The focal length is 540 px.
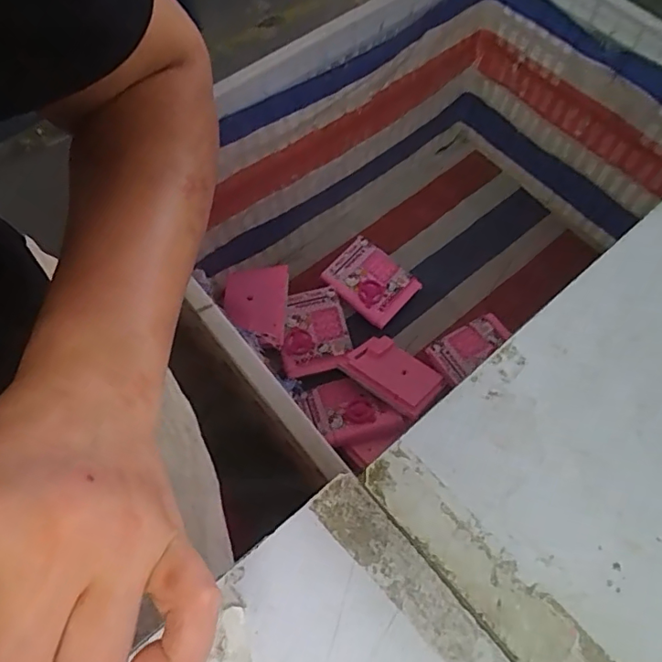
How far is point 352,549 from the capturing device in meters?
0.257

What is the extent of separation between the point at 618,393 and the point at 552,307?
5.8 cm

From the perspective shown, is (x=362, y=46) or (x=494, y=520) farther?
(x=362, y=46)

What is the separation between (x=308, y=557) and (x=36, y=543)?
0.136 meters

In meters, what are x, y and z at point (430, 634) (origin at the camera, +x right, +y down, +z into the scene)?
(0.045, 0.136, 0.241)

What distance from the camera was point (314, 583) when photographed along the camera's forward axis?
250 millimetres

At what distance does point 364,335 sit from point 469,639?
2.602 ft

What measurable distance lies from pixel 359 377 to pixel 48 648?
0.785m

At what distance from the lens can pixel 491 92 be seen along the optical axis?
1.066m

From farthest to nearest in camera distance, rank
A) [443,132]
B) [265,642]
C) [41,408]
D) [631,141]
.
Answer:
[443,132] → [631,141] → [265,642] → [41,408]

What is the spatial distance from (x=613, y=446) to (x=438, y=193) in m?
0.966

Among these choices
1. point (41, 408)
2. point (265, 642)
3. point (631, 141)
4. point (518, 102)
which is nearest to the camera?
point (41, 408)

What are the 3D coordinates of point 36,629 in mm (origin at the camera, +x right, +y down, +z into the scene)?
(-81, 82, 148)

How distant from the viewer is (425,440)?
27.1 centimetres

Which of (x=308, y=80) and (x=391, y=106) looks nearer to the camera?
(x=308, y=80)

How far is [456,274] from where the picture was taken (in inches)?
43.71

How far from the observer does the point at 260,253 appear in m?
1.087

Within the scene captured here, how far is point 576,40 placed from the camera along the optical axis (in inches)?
34.79

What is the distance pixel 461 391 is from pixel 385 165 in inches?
35.90

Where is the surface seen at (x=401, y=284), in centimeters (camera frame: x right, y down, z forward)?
(13.8, -9.0, 104.8)

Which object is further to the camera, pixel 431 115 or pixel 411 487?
pixel 431 115

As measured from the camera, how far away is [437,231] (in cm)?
112.9

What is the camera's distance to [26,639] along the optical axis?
14.7 centimetres
